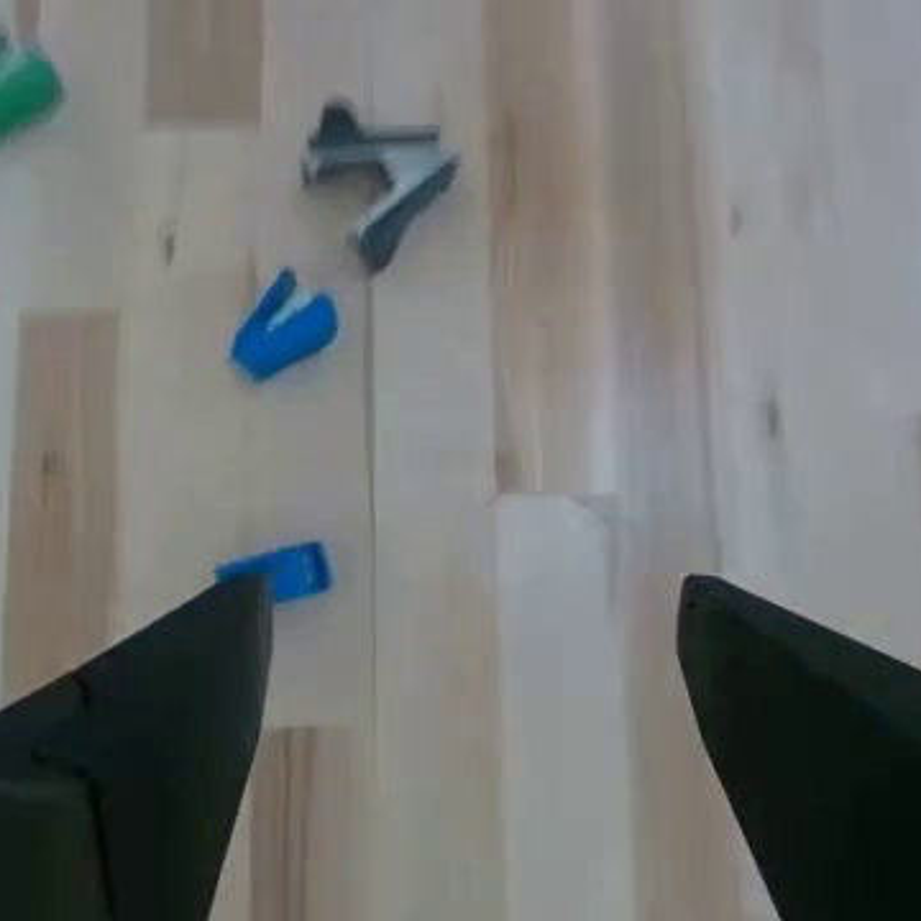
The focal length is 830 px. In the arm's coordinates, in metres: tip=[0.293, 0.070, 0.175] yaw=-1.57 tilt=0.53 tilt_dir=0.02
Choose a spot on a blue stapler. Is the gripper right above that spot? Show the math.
Blue stapler: at (287, 328)
Going straight down, the gripper lands at: (436, 609)
Error right in the image ≈ -0.052 m
Error up in the image ≈ 0.098 m
Image right, in the arm's axes = (cos(yaw), sin(yaw)) = (cos(-1.57), sin(-1.57)) = (0.001, -1.000)
Image up, in the arm's axes = (-sin(yaw), cos(yaw)) = (1.000, 0.001)
Move = error right × image right + error up × image up = -0.052 × (0.001, -1.000) + 0.098 × (1.000, 0.001) = (0.098, 0.052) m
Target = tip + move = (0.293, 0.070) + (0.098, 0.052) = (0.391, 0.122) m
Length of the move = √(0.098² + 0.052²) = 0.111 m
Lined up (within 0.02 m)? 0.111 ≥ 0.02, so no
